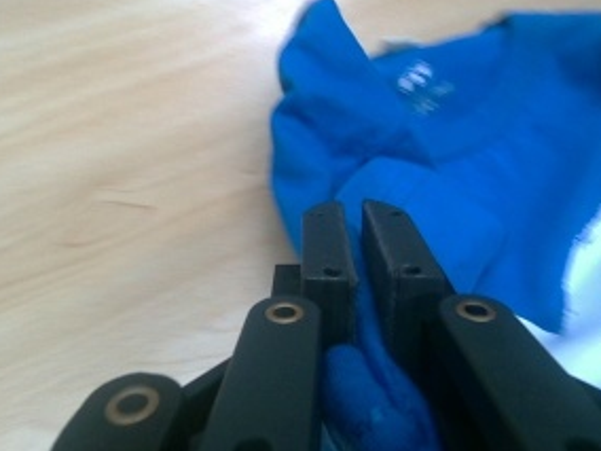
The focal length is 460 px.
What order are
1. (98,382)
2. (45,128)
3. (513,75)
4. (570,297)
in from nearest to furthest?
(98,382), (570,297), (45,128), (513,75)

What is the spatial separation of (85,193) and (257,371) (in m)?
0.133

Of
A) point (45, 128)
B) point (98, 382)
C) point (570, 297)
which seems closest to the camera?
point (98, 382)

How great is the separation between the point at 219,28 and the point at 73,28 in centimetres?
6.7

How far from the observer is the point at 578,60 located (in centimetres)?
19.9

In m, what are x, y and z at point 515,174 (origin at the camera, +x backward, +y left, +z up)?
(-0.184, -0.087, 0.021)

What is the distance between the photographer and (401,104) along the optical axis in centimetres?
17.5

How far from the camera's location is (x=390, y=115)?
17.3cm

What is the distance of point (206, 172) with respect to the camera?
0.177 m

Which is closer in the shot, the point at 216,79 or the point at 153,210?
the point at 153,210

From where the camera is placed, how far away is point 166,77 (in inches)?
7.91

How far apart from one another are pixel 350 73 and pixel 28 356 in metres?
0.144

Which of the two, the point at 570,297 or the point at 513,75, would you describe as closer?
the point at 570,297

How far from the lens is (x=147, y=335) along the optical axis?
5.69 inches

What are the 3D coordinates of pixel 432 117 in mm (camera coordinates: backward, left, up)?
(-190, -55, 45)

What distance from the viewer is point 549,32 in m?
0.201

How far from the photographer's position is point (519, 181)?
0.601 feet

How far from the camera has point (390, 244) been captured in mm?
93

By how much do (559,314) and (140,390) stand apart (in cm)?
13.9

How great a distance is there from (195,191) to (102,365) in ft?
0.221

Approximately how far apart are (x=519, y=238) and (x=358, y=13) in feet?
0.466

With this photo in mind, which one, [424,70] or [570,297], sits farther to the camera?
[424,70]

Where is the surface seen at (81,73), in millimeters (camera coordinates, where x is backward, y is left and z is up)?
(-198, 95, 66)
